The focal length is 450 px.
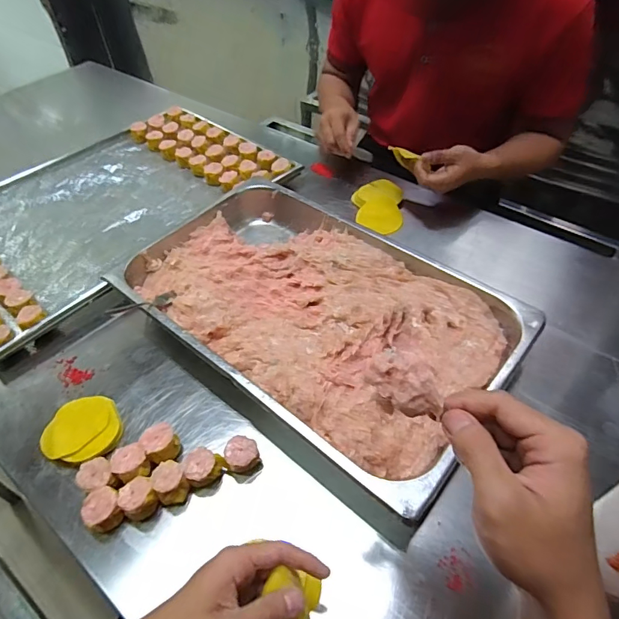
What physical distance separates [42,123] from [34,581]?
174.7 centimetres

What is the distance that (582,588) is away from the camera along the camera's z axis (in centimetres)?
23.9

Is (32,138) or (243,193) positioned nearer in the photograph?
(243,193)

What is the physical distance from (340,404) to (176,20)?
236.4 cm

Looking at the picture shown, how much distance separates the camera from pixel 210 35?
85.64 inches

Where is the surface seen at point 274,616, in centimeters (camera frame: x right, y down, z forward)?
(-2.6, 23.0, 33.5)

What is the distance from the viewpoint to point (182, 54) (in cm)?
226.7

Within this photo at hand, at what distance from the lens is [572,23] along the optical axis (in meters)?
0.723

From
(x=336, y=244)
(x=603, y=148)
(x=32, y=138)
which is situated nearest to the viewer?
(x=336, y=244)

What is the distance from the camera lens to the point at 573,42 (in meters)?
0.745

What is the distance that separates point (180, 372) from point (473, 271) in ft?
1.600

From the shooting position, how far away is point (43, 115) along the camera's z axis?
6.174ft

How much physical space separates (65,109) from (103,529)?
6.612 feet

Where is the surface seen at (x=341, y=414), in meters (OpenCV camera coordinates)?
(0.035, 0.118, 0.500)

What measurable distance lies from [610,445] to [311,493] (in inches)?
17.38

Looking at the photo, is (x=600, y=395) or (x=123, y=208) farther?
(x=123, y=208)

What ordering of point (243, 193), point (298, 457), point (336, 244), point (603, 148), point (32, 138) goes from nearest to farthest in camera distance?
point (298, 457)
point (336, 244)
point (243, 193)
point (32, 138)
point (603, 148)

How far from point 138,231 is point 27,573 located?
3.478 feet

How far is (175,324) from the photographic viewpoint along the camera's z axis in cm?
58.0

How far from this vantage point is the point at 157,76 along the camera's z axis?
233.4 cm

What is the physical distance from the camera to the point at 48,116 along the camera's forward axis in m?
1.936

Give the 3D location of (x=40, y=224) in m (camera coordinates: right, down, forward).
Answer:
(-0.504, -0.159, 0.837)
